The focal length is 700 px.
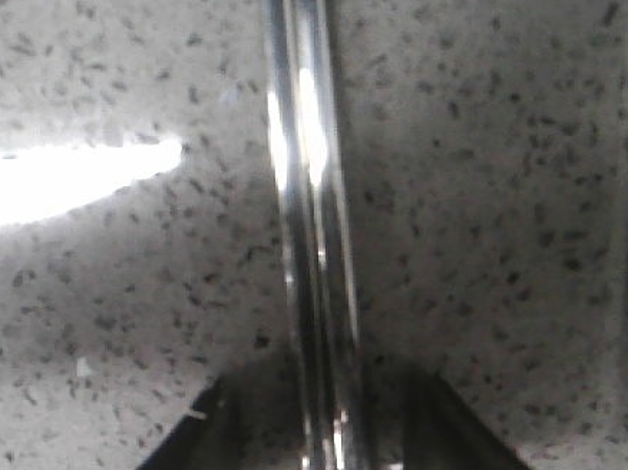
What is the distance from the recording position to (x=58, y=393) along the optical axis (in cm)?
11.9

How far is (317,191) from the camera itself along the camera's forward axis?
10.9 cm

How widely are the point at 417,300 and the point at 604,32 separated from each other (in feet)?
0.16

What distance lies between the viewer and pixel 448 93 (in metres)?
0.11

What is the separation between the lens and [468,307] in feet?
0.39

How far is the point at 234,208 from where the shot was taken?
4.32 inches

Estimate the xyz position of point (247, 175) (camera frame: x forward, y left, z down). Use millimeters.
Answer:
(108, 10, -9)

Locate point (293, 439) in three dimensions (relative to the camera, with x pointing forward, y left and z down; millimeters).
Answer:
(125, 4, 36)

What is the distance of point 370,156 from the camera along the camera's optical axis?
0.355ft

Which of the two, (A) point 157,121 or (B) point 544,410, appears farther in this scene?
(B) point 544,410

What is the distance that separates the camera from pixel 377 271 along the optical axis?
0.12m

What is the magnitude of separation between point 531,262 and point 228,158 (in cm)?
5.2

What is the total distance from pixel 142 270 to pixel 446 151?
5.1 cm

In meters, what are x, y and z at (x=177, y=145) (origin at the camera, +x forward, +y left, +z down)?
(0.106, 0.020, -0.013)

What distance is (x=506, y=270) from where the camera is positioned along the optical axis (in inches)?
4.58

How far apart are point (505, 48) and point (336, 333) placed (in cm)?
5.2

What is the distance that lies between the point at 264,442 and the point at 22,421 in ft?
0.14

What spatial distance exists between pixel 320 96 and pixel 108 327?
5.1 cm

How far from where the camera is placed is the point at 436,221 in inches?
4.43
